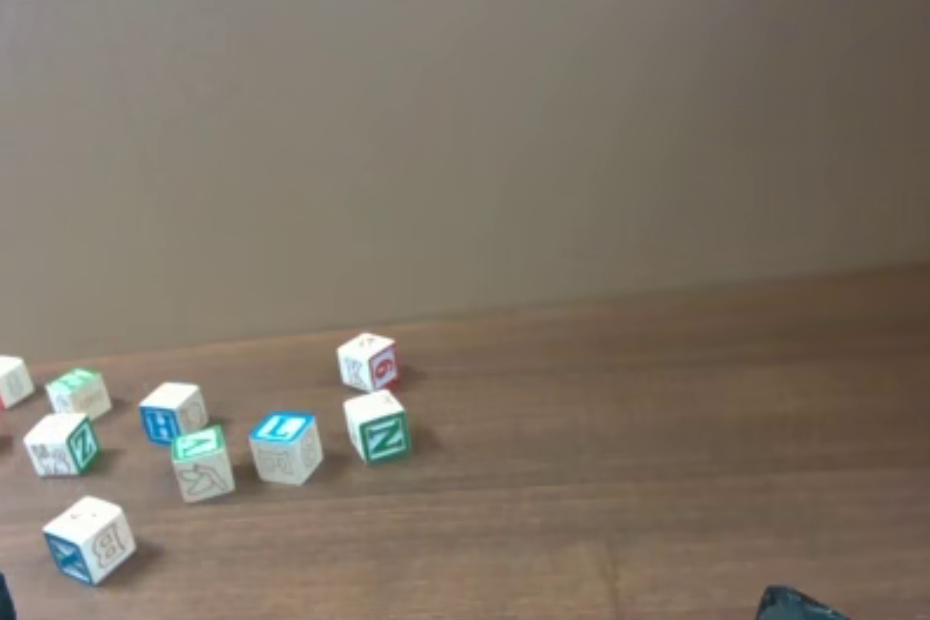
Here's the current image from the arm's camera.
Prompt: I'd like to know the width of the tree cube seen at 64,437. Report lengths in mm. Reply in plain English.
Response: It's about 42 millimeters across.

